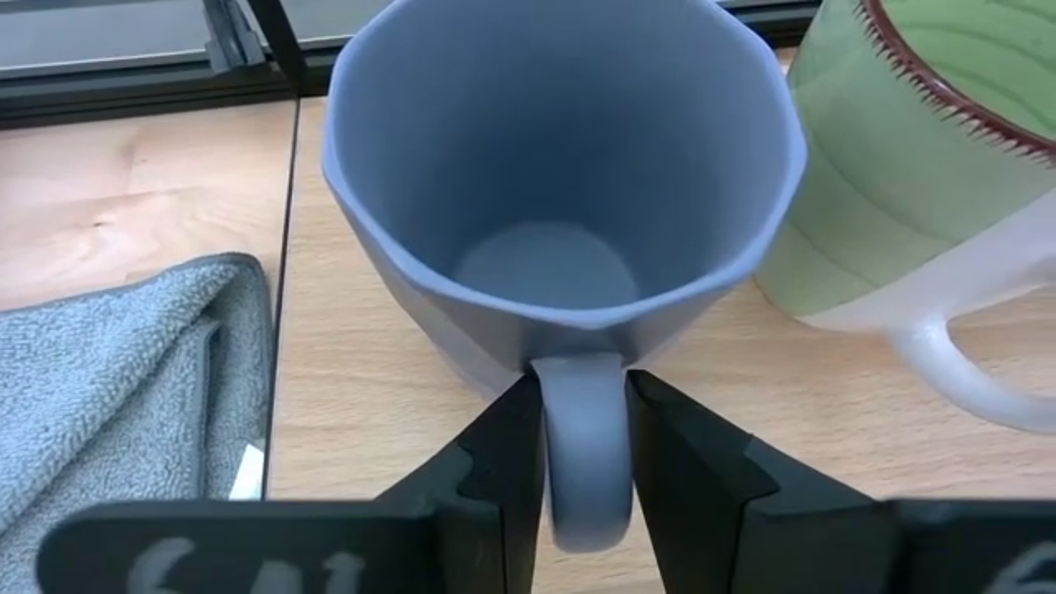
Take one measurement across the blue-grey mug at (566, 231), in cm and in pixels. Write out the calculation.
Real span ≈ 7.8 cm
Opposite edges: (422, 327), (786, 86)
Span in the image = √((786 - 422)² + (327 - 86)²) = 437 px
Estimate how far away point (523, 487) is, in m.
0.07
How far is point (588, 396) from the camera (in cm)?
8.8
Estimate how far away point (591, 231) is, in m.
0.17
